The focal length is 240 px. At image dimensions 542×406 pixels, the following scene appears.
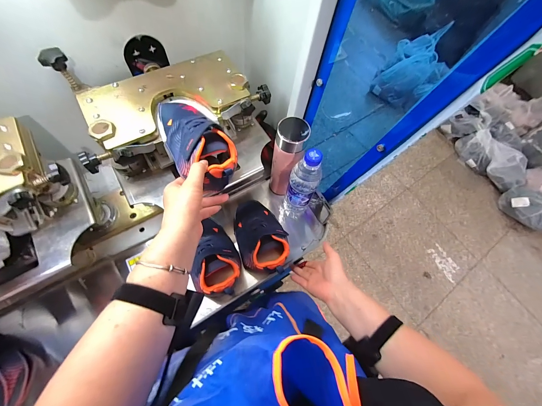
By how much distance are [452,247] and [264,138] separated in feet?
5.199

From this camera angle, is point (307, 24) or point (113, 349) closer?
point (113, 349)

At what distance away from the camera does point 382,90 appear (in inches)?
79.59

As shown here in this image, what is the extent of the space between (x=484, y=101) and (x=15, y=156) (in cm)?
282.7

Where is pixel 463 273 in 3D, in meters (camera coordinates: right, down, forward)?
(1.174, 0.431, 1.434)

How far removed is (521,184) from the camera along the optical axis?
1.630 meters

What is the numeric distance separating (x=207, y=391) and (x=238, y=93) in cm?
45.4

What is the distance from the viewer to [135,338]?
0.246 meters

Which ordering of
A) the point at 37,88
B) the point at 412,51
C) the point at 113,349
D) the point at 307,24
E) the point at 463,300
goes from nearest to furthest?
the point at 113,349 < the point at 307,24 < the point at 37,88 < the point at 463,300 < the point at 412,51

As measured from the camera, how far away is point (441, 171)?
178.7cm

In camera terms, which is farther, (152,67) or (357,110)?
(357,110)

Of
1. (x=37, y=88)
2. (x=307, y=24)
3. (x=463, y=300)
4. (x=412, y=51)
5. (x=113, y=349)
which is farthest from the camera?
(x=412, y=51)

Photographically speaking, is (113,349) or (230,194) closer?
(113,349)

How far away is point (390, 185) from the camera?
1665mm

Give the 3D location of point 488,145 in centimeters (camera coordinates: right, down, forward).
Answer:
(162.6, -42.8, 175.7)

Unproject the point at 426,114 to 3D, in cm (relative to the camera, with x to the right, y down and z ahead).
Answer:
(18.5, -10.5, 27.9)

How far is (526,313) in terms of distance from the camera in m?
1.346

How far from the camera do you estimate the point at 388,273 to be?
1.388 meters

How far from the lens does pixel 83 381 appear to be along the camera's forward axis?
0.213 m

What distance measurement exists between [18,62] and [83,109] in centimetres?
11.3

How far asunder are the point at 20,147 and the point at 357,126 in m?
1.954

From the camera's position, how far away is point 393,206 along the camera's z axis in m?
1.608

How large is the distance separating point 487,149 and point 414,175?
1.944 ft
